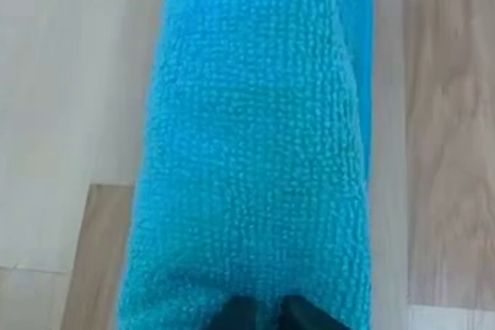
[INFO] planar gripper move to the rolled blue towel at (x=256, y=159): left: 0 centimeters; up: 3 centimeters
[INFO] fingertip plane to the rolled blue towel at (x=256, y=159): 2 centimeters
